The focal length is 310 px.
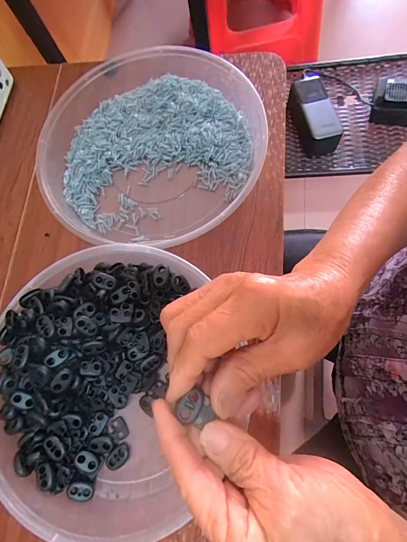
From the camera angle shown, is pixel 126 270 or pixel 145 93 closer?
pixel 126 270

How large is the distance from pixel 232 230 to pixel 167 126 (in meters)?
0.144

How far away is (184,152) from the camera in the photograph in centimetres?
34.1

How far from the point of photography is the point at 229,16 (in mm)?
1153

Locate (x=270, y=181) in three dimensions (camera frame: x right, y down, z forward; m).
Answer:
(0.070, -0.094, 0.330)

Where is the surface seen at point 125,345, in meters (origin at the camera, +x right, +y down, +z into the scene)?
(-0.070, 0.067, 0.282)

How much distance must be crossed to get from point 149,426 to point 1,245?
0.830 ft

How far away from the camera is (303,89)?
56.0 centimetres

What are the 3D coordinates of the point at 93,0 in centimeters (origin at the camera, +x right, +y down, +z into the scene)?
(-34.5, -85.2, 98.8)

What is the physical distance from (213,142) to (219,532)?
1.053 ft

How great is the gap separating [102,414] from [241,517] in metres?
0.167

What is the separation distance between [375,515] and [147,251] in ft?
0.756

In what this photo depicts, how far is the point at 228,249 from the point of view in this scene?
0.317 meters

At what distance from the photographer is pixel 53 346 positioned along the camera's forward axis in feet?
0.856

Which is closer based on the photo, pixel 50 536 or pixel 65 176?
pixel 50 536

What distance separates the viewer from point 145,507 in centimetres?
25.6

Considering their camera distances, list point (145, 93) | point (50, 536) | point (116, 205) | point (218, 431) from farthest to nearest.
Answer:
point (145, 93) → point (116, 205) → point (50, 536) → point (218, 431)

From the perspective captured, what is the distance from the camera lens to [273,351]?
17.4 centimetres

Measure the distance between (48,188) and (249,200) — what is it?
205 mm

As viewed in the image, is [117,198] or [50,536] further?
[117,198]

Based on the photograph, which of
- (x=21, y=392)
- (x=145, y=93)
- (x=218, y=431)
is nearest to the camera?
(x=218, y=431)

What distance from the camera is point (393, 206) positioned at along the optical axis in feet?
0.775

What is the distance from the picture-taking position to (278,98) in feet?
1.180
